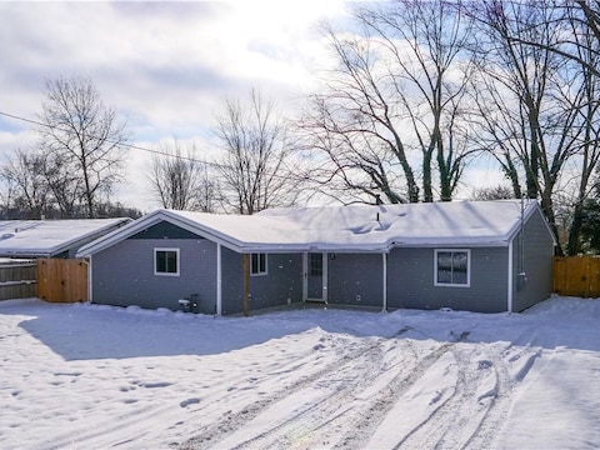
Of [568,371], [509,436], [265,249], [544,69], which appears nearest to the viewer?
[509,436]

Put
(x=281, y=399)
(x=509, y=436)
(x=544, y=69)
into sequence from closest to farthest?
(x=509, y=436) → (x=281, y=399) → (x=544, y=69)

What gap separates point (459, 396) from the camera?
7.54 m

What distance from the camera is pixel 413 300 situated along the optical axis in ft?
55.0

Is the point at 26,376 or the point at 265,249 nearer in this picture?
the point at 26,376

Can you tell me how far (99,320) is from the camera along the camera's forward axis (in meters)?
14.6

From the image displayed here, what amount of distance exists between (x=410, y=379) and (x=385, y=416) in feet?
6.64

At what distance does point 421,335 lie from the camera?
497 inches

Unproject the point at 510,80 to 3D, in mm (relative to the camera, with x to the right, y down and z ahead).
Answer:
(10405, -7140, 28301)

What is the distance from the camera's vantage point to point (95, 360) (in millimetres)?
9700

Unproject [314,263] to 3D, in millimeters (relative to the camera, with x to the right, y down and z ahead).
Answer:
(469, 1260, 18628)

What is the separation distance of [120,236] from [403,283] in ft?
28.5

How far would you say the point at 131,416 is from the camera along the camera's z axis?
6.59m

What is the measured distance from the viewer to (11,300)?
59.2 feet

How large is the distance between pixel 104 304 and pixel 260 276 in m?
5.15

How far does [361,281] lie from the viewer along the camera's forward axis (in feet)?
57.7

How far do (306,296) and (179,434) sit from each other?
12814 millimetres

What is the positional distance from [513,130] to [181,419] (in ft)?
86.9

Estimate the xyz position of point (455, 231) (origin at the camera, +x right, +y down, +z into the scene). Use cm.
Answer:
(447, 20, 1641)

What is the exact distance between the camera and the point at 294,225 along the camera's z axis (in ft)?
66.6

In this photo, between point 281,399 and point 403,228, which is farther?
point 403,228

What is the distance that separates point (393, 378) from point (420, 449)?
3107mm

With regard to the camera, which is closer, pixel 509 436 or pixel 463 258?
pixel 509 436
